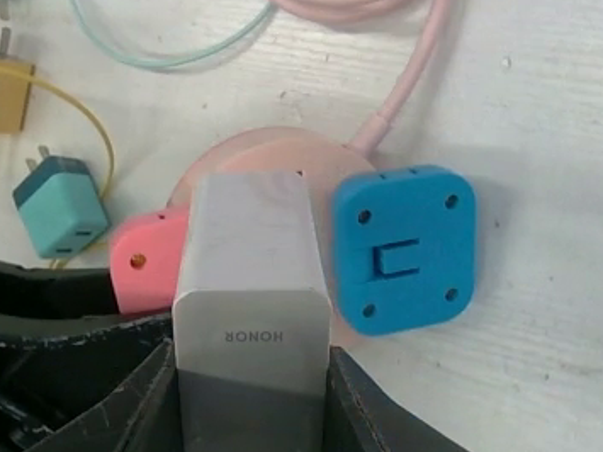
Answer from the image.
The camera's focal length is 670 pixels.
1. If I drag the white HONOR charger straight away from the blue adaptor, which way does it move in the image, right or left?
left
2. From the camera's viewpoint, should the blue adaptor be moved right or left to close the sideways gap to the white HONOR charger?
left
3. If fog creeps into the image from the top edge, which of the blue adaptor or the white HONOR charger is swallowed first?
the blue adaptor
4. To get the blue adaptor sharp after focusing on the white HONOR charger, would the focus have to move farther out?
yes
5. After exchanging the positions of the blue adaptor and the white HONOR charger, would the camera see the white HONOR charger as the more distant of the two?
yes
